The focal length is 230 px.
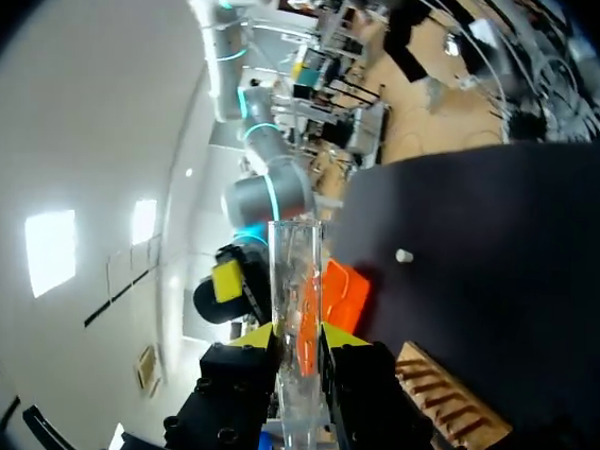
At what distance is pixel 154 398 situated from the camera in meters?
2.96

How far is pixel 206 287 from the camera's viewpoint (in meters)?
0.28

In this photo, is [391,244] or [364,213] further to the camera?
[364,213]

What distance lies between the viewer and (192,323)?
17.498 feet

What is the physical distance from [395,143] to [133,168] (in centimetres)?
287.7

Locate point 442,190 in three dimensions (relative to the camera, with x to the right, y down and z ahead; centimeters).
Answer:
(24.2, -6.3, 32.7)

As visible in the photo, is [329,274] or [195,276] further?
[195,276]

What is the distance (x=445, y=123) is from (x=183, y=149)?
3774mm

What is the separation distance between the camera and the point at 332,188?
3346mm

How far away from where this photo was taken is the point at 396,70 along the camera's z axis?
6.159ft

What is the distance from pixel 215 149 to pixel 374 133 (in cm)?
407.5

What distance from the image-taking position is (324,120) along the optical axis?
2318 millimetres

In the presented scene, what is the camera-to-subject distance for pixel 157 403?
2926 millimetres

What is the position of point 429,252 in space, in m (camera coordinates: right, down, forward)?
(0.218, 0.042, 0.333)

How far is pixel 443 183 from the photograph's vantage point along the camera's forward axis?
0.33 meters

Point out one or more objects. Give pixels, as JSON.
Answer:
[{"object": "test tube", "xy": [294, 293]}]

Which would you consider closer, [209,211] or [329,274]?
[329,274]

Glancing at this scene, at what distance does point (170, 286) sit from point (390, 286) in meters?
4.73
